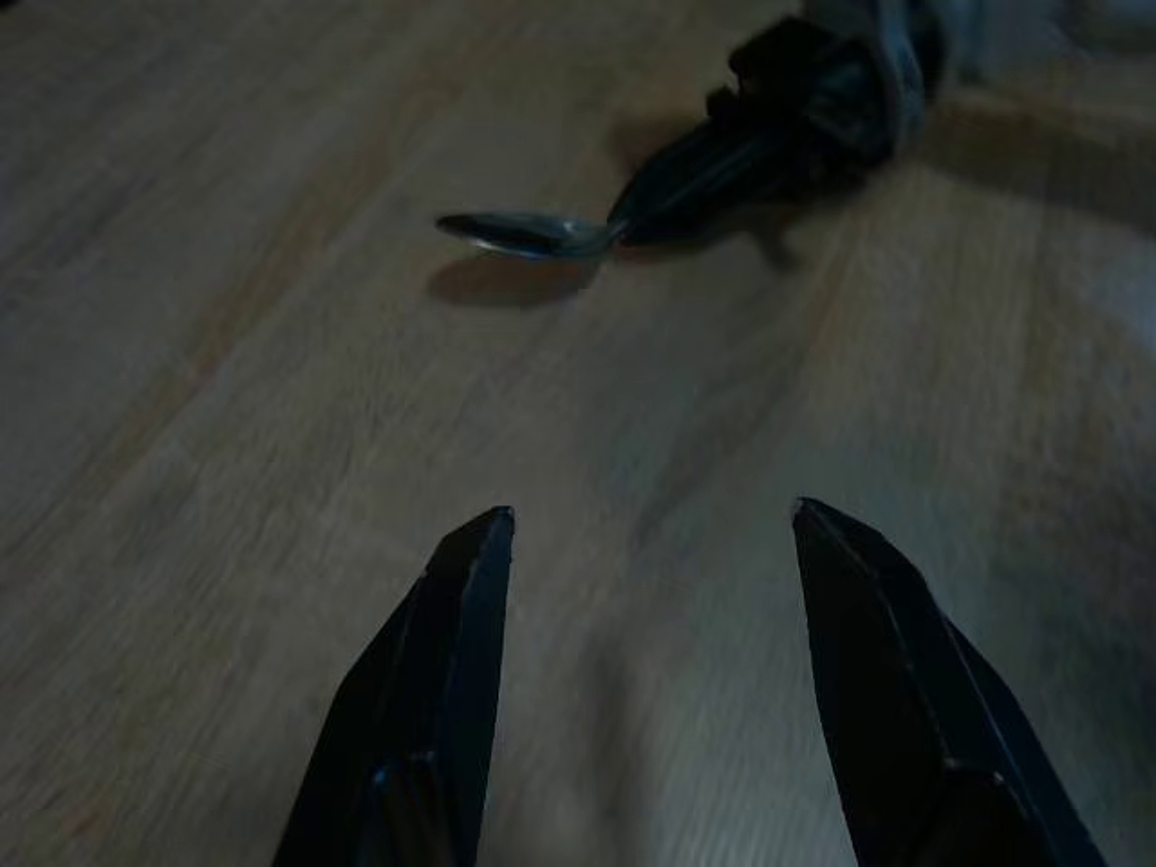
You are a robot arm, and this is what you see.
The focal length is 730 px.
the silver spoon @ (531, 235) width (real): 0.017 m.
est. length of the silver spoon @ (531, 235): 0.065 m.
